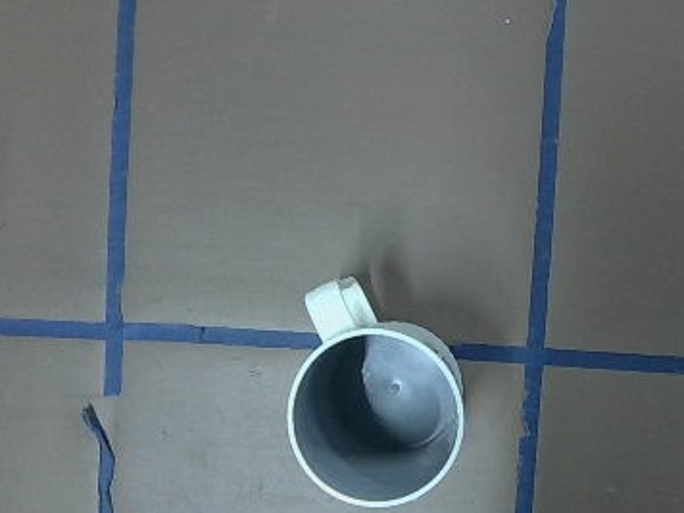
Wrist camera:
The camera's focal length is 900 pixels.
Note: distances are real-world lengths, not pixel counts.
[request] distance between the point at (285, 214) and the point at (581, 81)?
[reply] Straight-line distance, the point at (285, 214) to the point at (581, 81): 7.0 inches.
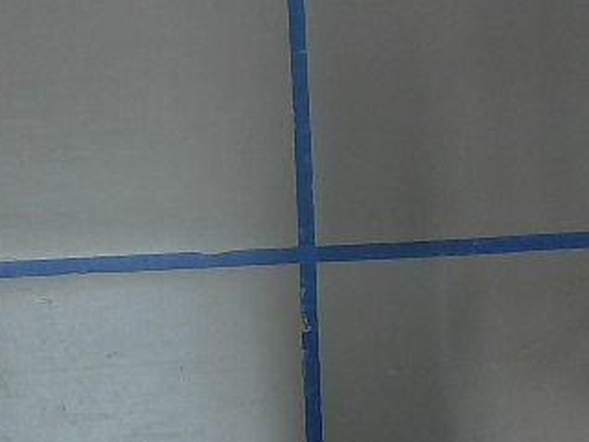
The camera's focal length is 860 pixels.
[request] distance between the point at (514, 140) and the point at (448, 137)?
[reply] Straight-line distance, the point at (514, 140) to the point at (448, 137): 1.6 inches.
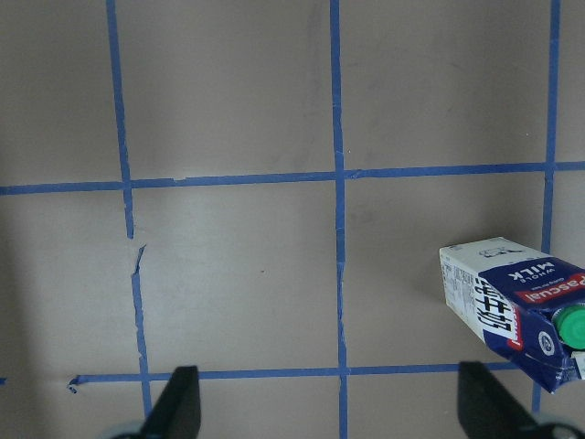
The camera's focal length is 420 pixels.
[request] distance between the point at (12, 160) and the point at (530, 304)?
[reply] Straight-line distance, the point at (12, 160) to the point at (530, 304): 21.4 inches.
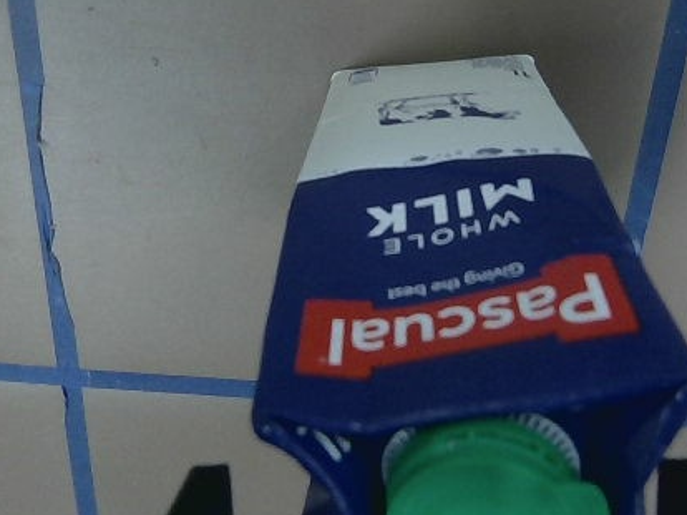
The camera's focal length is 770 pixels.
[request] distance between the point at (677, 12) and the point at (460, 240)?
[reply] Straight-line distance, the point at (677, 12) to the point at (460, 240): 6.5 inches.
